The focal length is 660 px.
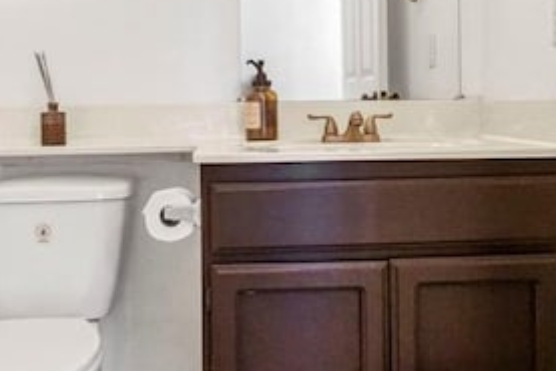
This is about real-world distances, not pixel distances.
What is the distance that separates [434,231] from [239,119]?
2.29 ft

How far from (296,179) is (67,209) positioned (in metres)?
0.61

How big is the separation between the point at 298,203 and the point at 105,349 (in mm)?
859

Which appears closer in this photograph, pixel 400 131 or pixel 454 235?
pixel 454 235

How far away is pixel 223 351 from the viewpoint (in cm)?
136

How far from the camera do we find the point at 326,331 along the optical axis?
138 centimetres

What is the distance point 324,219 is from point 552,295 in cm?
50

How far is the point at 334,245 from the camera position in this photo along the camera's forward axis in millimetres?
1361

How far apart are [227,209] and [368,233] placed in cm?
29

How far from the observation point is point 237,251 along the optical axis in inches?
53.2

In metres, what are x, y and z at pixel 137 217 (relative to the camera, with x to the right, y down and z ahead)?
(-0.39, 0.08, 1.85)

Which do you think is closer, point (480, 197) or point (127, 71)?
point (480, 197)

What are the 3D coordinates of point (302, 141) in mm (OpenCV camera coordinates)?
(66, -124, 1808)

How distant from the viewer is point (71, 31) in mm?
1788

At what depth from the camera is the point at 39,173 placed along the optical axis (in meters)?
1.79

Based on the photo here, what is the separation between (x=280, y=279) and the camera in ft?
4.44

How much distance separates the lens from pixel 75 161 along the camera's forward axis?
5.99 ft

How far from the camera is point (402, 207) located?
136 cm

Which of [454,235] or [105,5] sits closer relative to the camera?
[454,235]

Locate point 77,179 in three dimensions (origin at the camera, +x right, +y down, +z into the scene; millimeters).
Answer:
(-506, -19, 1687)

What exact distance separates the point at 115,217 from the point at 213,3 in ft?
2.12
